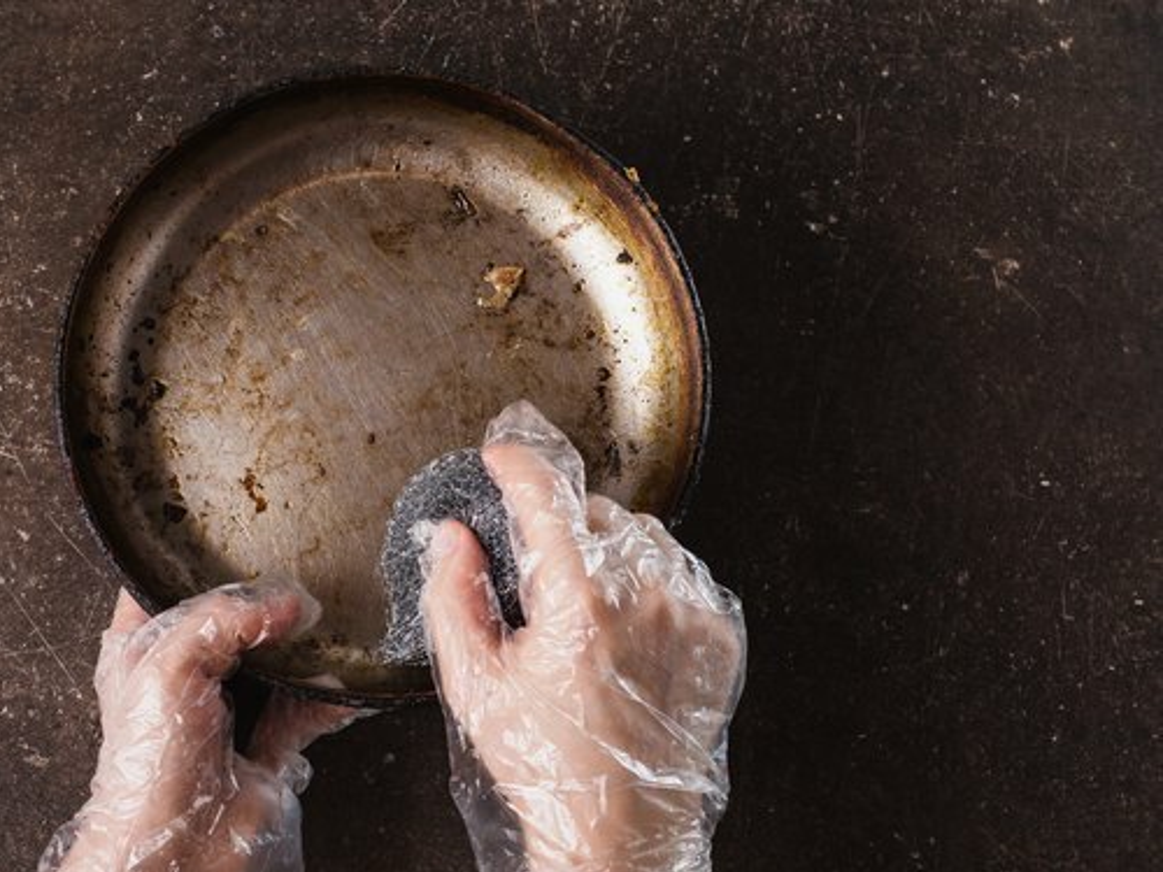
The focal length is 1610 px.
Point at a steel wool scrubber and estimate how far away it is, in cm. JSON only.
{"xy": [410, 538], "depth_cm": 57.3}
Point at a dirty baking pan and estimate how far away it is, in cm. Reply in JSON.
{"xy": [361, 342], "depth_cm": 60.8}
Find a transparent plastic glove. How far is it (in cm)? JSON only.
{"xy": [580, 691], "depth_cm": 53.5}
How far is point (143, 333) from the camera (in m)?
0.609
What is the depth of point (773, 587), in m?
0.651
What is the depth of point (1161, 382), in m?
0.655
